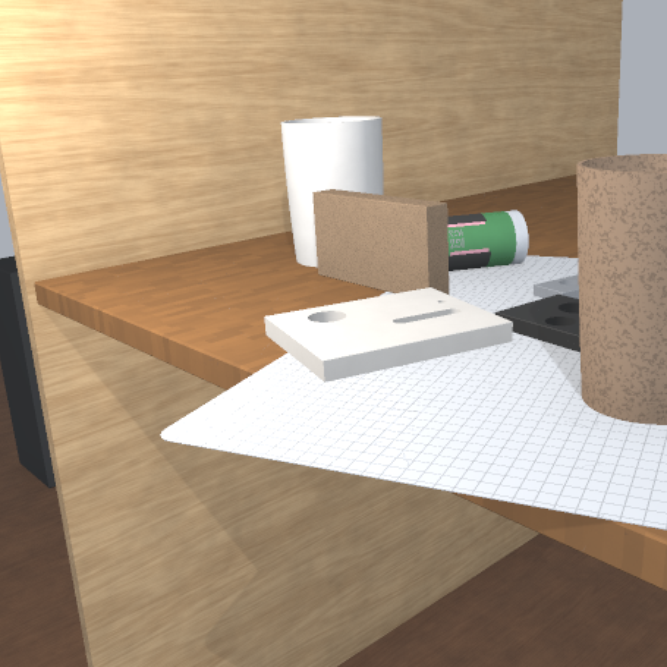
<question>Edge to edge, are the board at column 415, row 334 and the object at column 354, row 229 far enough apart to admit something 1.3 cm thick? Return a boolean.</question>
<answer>false</answer>
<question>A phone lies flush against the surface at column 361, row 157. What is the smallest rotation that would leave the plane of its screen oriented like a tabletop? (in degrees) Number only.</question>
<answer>89</answer>
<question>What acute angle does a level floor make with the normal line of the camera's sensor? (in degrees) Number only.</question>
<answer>18</answer>
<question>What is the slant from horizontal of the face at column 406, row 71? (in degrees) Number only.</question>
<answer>90</answer>
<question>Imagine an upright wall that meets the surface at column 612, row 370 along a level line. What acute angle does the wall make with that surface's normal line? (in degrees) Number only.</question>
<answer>87</answer>
